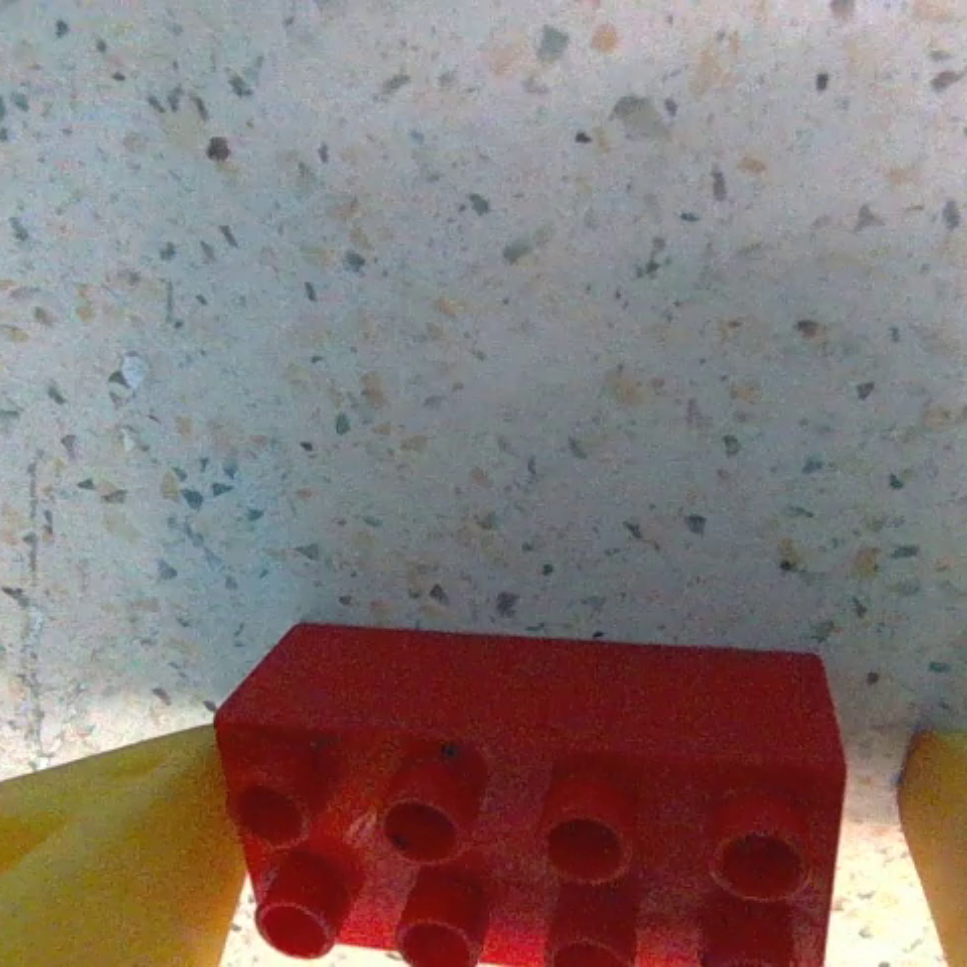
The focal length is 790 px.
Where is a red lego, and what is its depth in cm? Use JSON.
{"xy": [450, 800], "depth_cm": 7.5}
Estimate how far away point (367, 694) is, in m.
0.08
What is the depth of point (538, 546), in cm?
8.8
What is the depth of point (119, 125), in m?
0.08
